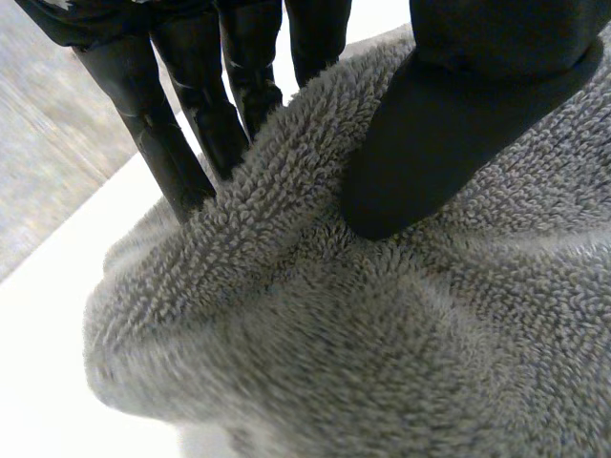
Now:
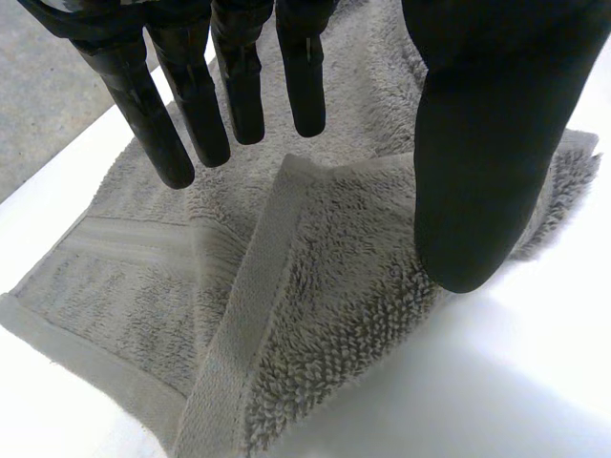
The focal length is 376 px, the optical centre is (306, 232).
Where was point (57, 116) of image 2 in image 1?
[18, 225]
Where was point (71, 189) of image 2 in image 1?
[33, 321]
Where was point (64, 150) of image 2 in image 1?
[26, 262]
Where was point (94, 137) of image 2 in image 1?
[63, 246]
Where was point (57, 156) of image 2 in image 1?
[18, 270]
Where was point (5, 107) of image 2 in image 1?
out of view
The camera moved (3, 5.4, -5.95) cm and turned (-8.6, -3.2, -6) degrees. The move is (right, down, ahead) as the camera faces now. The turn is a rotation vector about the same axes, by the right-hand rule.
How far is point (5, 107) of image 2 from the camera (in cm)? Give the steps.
In image 1: out of view, so can't triangulate
Estimated depth ≈ 52.9 cm
